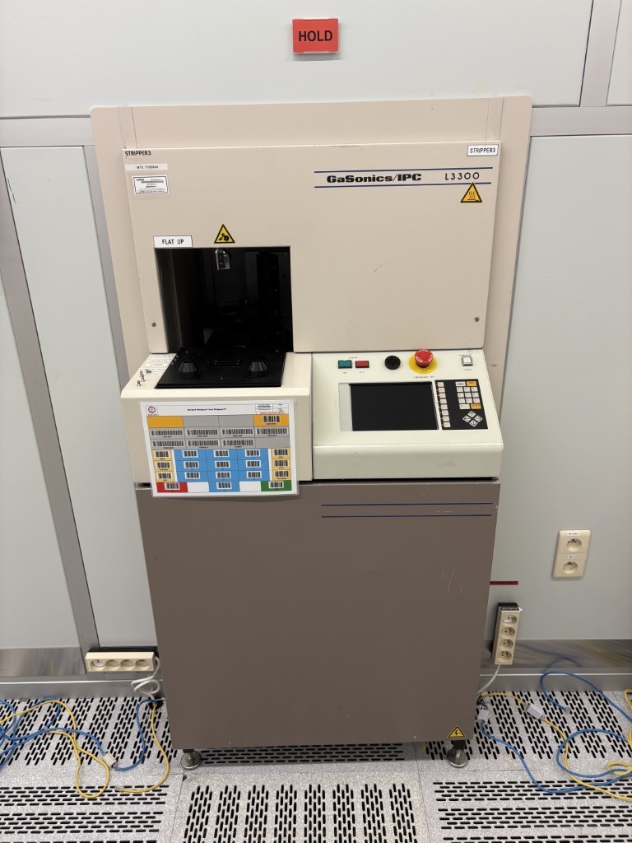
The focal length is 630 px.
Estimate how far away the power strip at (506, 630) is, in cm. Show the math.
Endpoints: (510, 603), (502, 665)
Physical size ≈ 17.8 cm
Apparent size = sqrt((510 - 502)^2 + (665 - 603)^2) = 63 px
Depth = focal length * physical size / apparent size = 630 * 17.8 / 63 = 178.0 cm
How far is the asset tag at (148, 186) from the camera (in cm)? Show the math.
Endpoints: (133, 185), (168, 184)
Physical size ≈ 7.2 cm
Apparent size = sqrt((168 - 133)^2 + (185 - 184)^2) = 35 px
Depth = focal length * physical size / apparent size = 630 * 7.2 / 35 = 129.6 cm
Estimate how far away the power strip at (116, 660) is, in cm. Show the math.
Endpoints: (84, 660), (157, 660)
Physical size ≈ 21.0 cm
Apparent size = 157 - 84 = 73 px
Depth = focal length * physical size / apparent size = 630 * 21.0 / 73 = 181.2 cm
